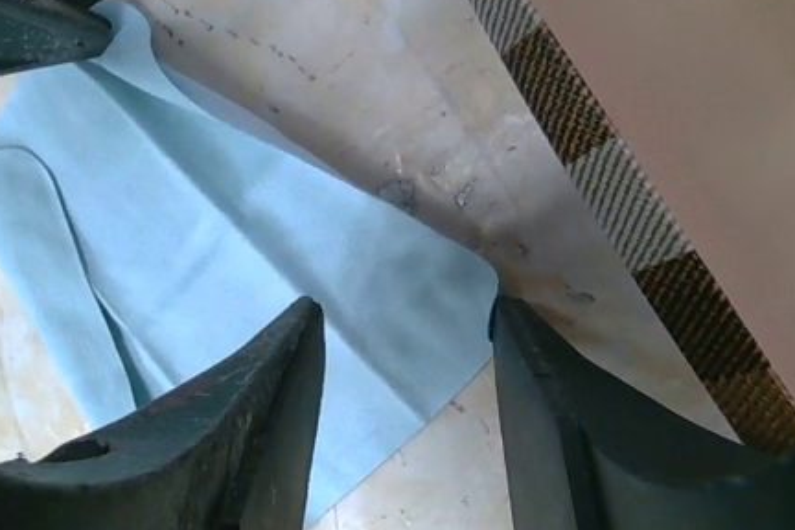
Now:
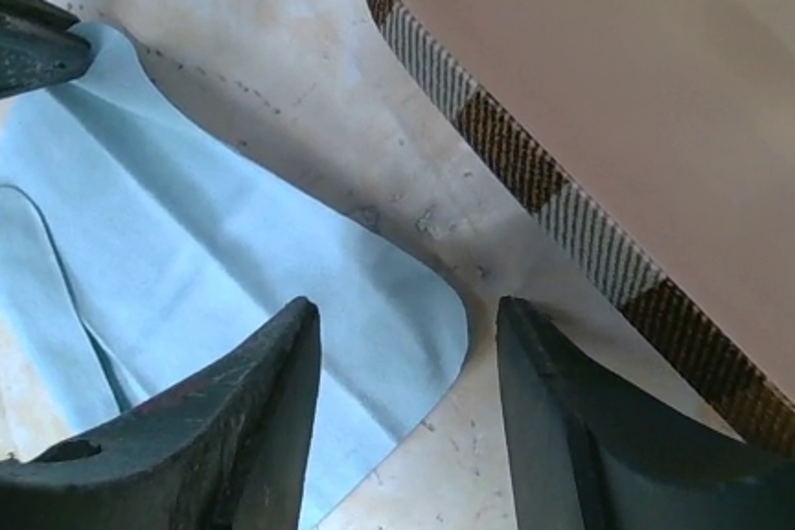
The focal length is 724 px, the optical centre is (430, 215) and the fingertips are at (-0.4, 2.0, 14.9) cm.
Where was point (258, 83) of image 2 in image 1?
[293, 48]
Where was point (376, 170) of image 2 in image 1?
[415, 142]
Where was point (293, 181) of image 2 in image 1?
[322, 153]
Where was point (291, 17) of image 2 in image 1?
out of view
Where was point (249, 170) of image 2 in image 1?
[278, 139]
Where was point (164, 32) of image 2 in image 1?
out of view
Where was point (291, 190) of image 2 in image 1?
[320, 164]
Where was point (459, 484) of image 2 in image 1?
[487, 467]
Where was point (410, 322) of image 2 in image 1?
[442, 300]
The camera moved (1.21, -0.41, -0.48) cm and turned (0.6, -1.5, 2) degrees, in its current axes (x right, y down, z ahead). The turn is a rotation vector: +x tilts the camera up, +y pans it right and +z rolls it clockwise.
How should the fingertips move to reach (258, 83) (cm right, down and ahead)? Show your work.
In image 1: (293, 48)
Lens distortion: small
Corrected for the turn = (293, 48) rotated by (-0.6, 1.5, -2) degrees = (307, 61)
Disparity in x = 307 - 258 = 49 px
Pixels from centre = 307 - 430 = -123 px
Depth = (focal length * move right - pixels from centre * move ahead) / disparity = (724 * 1.21 - (-123) * (-0.48)) / 49 = (876.04 - 59.04) / 49 = 817 / 49 = 16.7 cm
Right of the camera = (x - centre x) * depth / focal length = (258 - 430) * 16.7 / 724 = -4.0 cm
Down from the camera = (y - centre y) * depth / focal length = (83 - 215) * 16.7 / 724 = -3.0 cm
Offset = (right, down, depth) - fingertips = (-4.0, -3.0, 16.7) - (-0.4, 2.0, 14.9) = (-3.6, -5.0, 1.8) cm
If I closed now, would that point be between the fingertips? no
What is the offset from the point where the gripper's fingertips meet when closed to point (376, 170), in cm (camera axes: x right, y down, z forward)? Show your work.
In image 1: (415, 142)
Lens distortion: small
Corrected for the turn = (415, 142) rotated by (-0.6, 1.5, -2) degrees = (432, 150)
Disparity in x = 432 - 376 = 56 px
Pixels from centre = 432 - 430 = 2 px
Depth = (focal length * move right - pixels from centre * move ahead) / disparity = (724 * 1.21 - 2 * (-0.48)) / 56 = (876.04 - (-0.96)) / 56 = 877 / 56 = 15.7 cm
Right of the camera = (x - centre x) * depth / focal length = (376 - 430) * 15.7 / 724 = -1.2 cm
Down from the camera = (y - centre y) * depth / focal length = (170 - 215) * 15.7 / 724 = -1.0 cm
Offset = (right, down, depth) - fingertips = (-1.2, -1.0, 15.7) - (-0.4, 2.0, 14.9) = (-0.8, -3.0, 0.8) cm
If I closed now, would that point be between the fingertips? no
